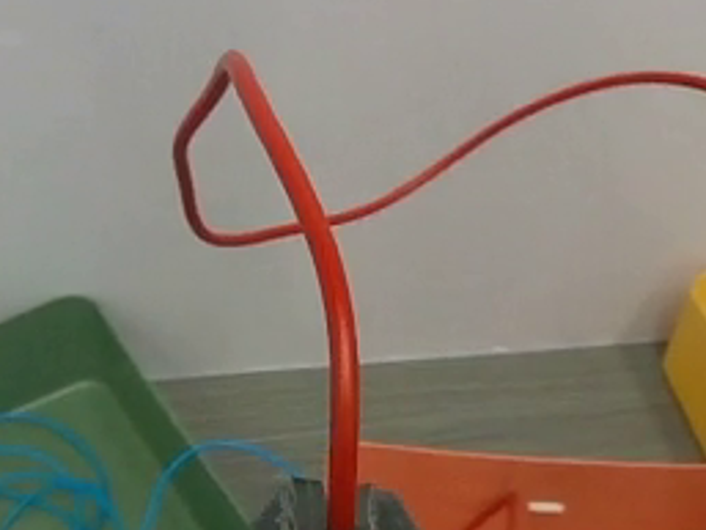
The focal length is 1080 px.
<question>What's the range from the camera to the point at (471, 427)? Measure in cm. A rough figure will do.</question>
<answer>Looks like 51cm.</answer>
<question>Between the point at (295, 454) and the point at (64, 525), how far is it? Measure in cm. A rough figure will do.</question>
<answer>My estimate is 11cm.</answer>
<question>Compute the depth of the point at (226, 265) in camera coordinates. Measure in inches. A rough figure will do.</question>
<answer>Its depth is about 19in.</answer>
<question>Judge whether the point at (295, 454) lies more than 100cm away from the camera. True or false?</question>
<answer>False.</answer>
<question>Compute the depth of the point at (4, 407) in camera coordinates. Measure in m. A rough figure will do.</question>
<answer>Estimated at 0.49m.</answer>
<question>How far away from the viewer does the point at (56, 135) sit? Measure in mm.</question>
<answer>Maybe 417mm.</answer>
